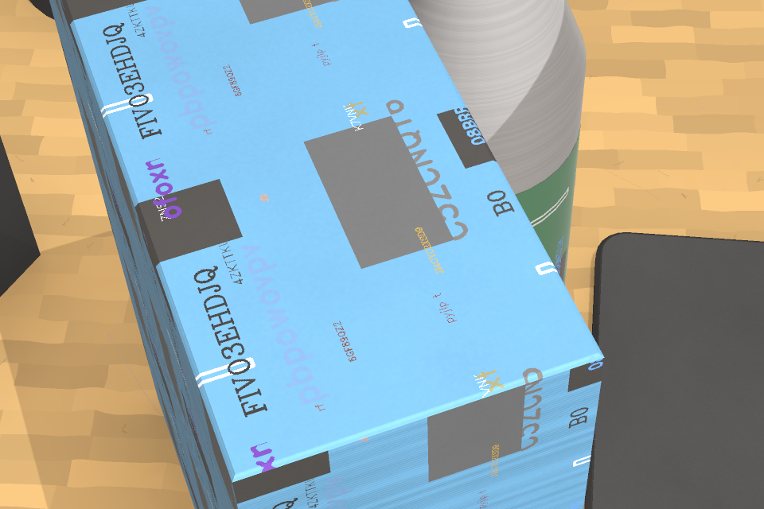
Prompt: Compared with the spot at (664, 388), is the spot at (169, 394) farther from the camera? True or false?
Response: false

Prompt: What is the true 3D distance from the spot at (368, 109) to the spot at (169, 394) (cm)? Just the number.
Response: 13.1

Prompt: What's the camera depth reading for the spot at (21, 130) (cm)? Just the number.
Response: 58.1

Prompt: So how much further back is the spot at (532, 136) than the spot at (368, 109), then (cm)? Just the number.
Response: 10.6

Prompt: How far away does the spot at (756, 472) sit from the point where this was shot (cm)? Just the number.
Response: 47.6

